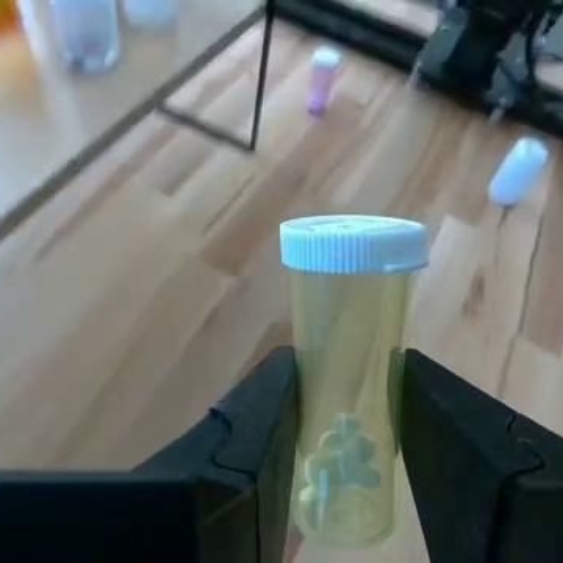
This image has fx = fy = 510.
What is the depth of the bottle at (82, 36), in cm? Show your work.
Actual size ≈ 3.4 cm
Edge pixels: (57, 36), (119, 36)
Size in pixels = 119 - 57 = 62 px
Depth = focal length · actual size / size in pixels = 510 · 3.4 / 62 = 28.0 cm
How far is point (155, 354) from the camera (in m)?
0.36
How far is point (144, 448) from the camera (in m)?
0.33
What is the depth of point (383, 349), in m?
0.10
